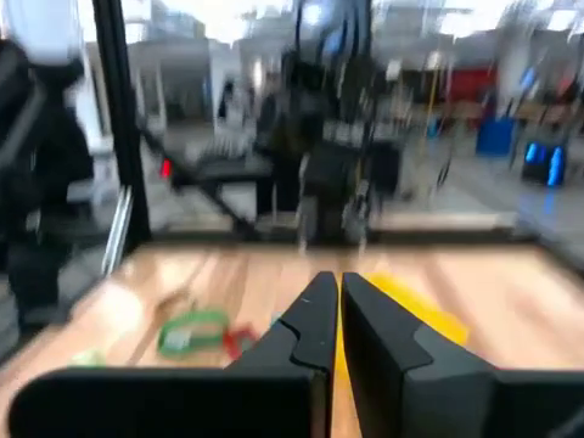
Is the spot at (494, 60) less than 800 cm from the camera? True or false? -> True
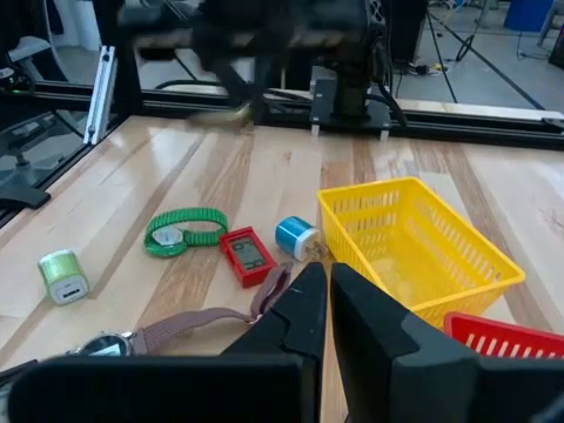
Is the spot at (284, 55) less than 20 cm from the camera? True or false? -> False
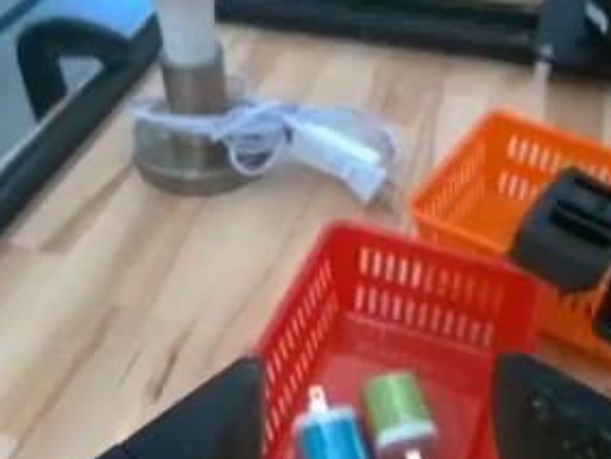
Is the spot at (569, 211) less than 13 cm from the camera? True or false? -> False
